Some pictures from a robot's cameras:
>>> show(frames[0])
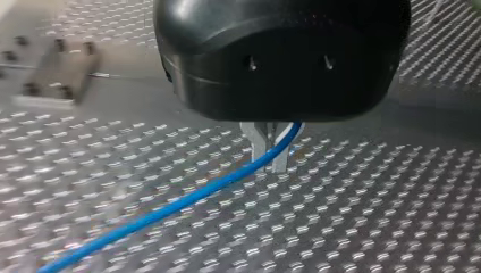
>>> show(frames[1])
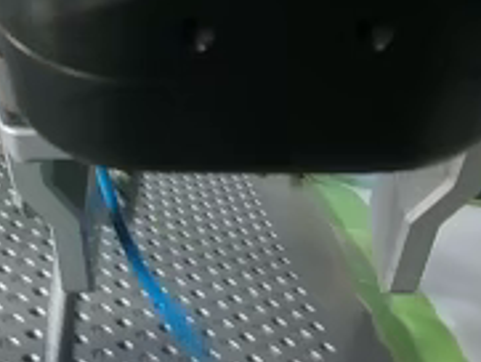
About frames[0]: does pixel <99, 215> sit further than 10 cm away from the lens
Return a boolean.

true

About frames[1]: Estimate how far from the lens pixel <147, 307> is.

It's 38.9 cm away.

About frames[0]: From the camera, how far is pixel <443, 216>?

Close to 29.6 cm.

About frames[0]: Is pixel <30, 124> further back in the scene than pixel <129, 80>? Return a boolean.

false

